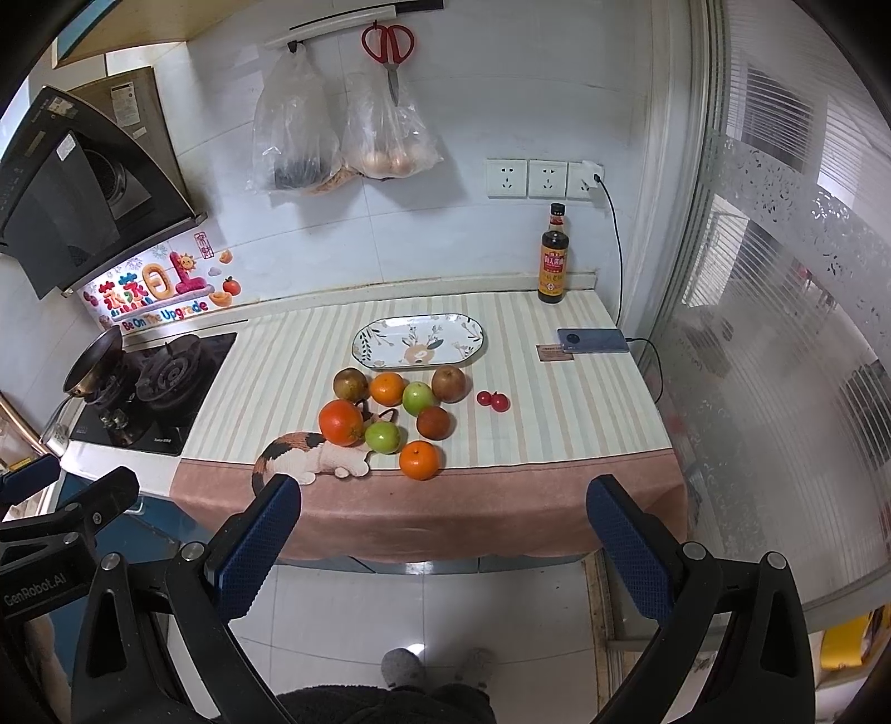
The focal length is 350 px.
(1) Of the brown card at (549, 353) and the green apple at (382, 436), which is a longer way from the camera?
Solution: The brown card
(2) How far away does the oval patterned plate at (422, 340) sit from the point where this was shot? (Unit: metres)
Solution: 0.736 m
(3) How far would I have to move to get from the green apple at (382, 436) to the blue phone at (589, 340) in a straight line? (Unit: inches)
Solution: 18.8 in
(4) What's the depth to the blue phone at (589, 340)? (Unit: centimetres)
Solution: 70.0 cm
